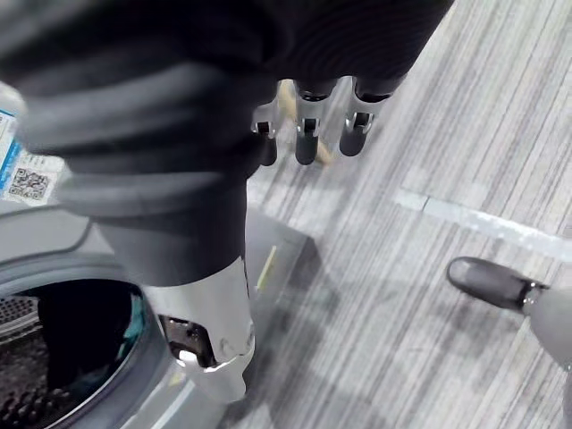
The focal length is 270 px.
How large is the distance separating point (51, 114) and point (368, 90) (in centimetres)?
9.9

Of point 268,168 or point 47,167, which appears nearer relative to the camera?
point 47,167

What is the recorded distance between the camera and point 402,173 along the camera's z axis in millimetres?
585

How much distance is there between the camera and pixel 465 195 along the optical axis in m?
0.523

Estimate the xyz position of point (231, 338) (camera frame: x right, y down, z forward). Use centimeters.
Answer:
(-1.1, 2.7, 6.4)

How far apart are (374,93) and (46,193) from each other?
0.827 ft

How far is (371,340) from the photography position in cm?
55.0

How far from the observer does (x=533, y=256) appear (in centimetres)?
46.2

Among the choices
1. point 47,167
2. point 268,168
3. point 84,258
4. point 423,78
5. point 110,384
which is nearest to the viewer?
point 47,167

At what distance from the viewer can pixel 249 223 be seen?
45.2 cm

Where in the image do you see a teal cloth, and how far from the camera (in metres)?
(133, 326), 0.420 metres

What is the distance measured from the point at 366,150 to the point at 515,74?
0.301 m

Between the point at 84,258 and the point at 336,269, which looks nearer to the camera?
the point at 84,258

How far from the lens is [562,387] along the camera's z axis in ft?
1.339

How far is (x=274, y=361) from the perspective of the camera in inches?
25.23

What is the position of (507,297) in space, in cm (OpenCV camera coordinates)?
(38.0, 11.8, 44.5)

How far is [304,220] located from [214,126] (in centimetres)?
63.9

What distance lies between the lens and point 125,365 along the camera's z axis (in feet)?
1.384
